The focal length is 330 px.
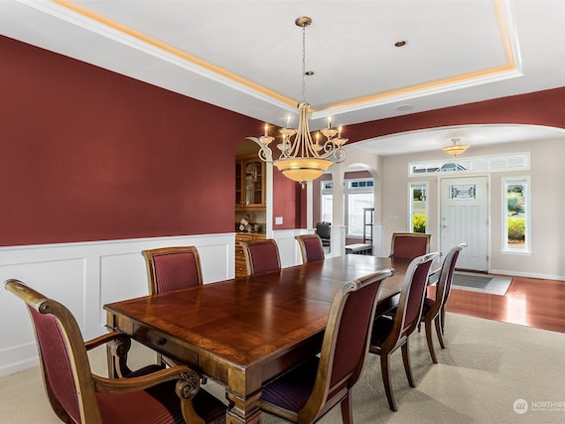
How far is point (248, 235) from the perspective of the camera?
582 centimetres

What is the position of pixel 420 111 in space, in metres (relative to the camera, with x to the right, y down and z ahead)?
(1.78, -1.30, 4.39)

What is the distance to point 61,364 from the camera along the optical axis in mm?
1109

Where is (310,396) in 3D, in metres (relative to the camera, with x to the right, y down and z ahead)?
(0.11, 0.78, 1.40)

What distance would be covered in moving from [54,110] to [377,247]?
7500 mm

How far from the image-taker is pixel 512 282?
20.3ft

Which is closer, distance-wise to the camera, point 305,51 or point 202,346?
point 202,346

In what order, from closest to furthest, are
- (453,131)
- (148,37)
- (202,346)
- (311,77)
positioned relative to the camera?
(202,346) → (148,37) → (311,77) → (453,131)

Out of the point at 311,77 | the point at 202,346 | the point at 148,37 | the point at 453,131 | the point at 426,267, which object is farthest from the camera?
the point at 453,131

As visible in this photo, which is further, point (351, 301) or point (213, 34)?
point (213, 34)

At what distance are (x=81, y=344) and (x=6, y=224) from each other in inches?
82.3

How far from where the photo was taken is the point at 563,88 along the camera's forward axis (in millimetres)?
3550

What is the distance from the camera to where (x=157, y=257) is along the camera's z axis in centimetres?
224

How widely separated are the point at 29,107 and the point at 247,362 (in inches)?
107

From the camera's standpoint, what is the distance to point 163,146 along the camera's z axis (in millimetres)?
3544

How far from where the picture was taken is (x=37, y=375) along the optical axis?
2466 millimetres

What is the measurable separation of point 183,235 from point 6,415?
210cm

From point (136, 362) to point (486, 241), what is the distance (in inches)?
280

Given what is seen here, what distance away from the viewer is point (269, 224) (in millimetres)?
5144

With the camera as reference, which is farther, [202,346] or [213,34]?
[213,34]

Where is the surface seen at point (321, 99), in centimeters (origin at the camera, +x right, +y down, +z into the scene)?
(48, -140, 418)

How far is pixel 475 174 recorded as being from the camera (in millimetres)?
7269

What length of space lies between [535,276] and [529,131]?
2.79 metres
